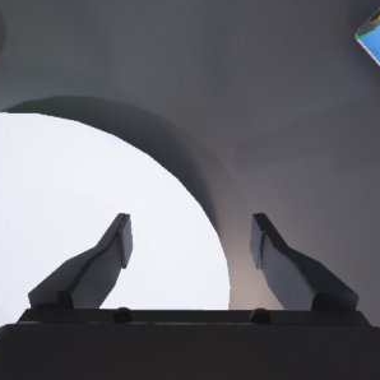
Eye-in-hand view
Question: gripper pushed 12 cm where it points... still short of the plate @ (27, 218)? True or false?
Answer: False

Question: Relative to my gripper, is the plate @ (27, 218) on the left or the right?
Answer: left

